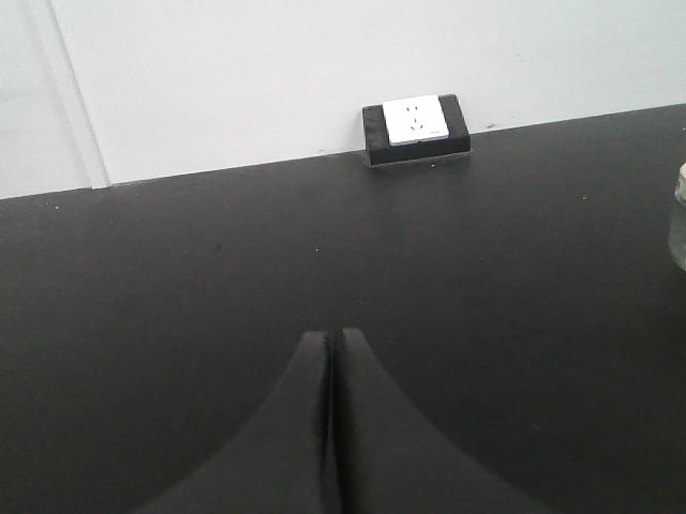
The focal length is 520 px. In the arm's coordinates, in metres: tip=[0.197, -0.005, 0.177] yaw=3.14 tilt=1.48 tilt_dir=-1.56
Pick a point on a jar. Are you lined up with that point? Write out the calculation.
Jar: at (677, 220)
Spot straight below the gripper: below the picture
Error right in the picture ≈ 0.257 m
Error up in the picture ≈ 0.271 m
Picture right, in the arm's axes = (cos(yaw), sin(yaw)) = (cos(3.14), sin(3.14)) = (-1.000, 0.002)
Picture up, in the arm's axes = (-sin(yaw), cos(yaw)) = (-0.002, -1.000)
Move = error right × picture right + error up × picture up = 0.257 × (-1.000, 0.002) + 0.271 × (-0.002, -1.000) = (-0.258, -0.270) m
Goal = tip + move = (0.197, -0.005) + (-0.258, -0.270) = (-0.061, -0.275) m
Length of the move = √((-0.258)² + (-0.270)²) = 0.373 m
Lined up (within 0.02 m)? 0.373 ≥ 0.02, so no
